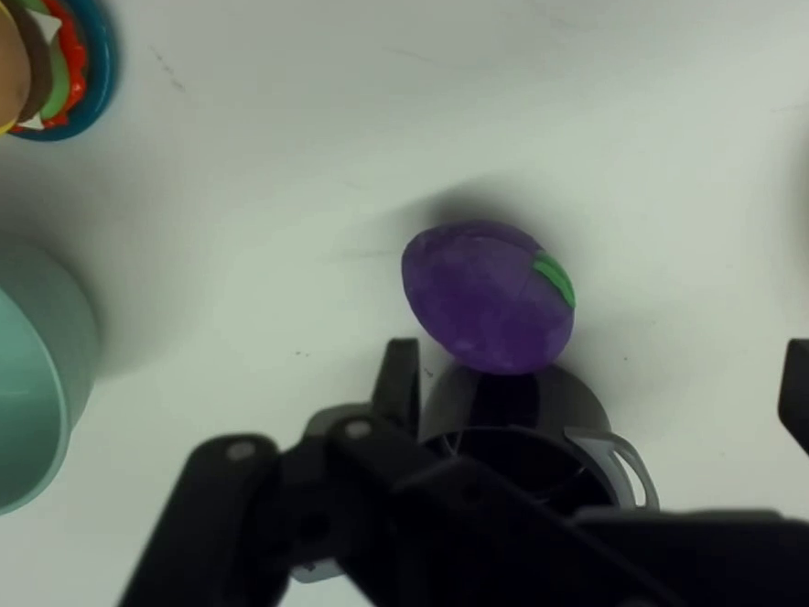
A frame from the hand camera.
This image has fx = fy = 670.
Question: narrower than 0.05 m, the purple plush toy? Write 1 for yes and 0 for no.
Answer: 0

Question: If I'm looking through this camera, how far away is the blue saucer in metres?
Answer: 0.33 m

